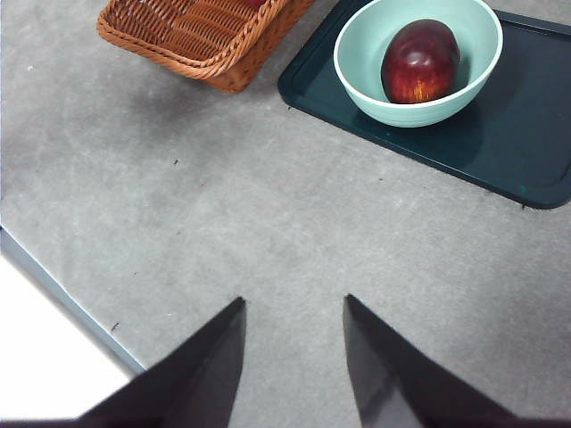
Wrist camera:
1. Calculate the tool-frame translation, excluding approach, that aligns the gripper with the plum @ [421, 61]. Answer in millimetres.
Shift 93 millimetres right and 68 millimetres up.
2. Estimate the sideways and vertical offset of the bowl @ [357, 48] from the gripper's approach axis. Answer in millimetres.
It's 54 millimetres right and 78 millimetres up.
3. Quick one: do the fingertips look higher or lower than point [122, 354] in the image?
In the image, the fingertips appear higher than point [122, 354].
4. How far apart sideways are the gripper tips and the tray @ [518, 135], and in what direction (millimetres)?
172 millimetres right or so.
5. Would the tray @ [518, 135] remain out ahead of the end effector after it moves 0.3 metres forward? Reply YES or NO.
NO
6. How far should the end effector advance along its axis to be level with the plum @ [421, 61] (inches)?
8.2 inches more.
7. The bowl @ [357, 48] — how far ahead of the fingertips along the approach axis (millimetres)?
Around 262 millimetres to go.
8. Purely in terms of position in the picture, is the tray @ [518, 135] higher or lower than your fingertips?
The tray @ [518, 135] is higher in the picture.
